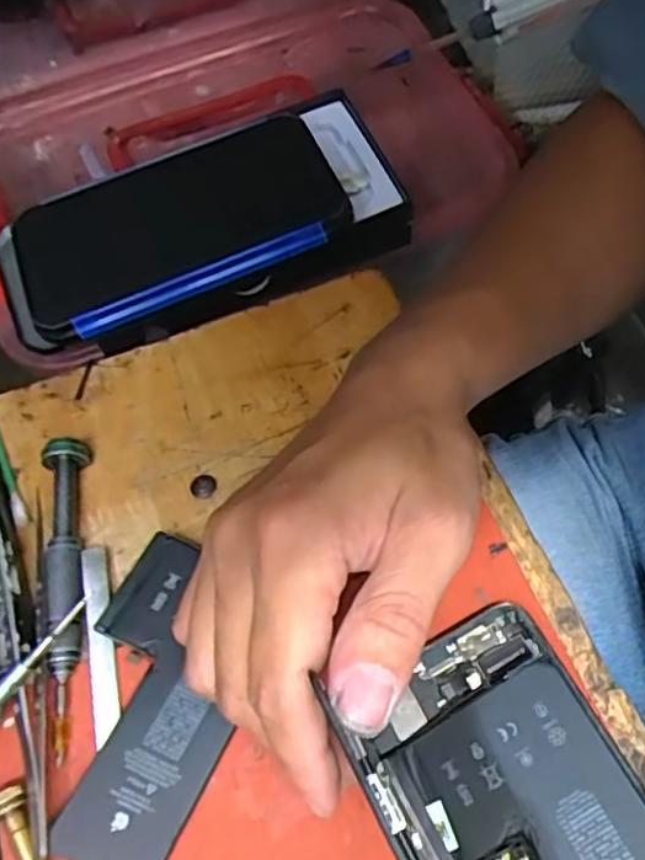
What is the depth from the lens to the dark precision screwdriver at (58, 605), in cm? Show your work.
Opposite edges: (64, 437), (62, 759)
Actual size across the view ≈ 12.3 cm
Apparent size = sqrt((64 - 62)^2 + (759 - 437)^2) = 322 px
Focal length ≈ 700 px
Distance = focal length * actual size / apparent size = 700 * 12.3 / 322 = 26.7 cm
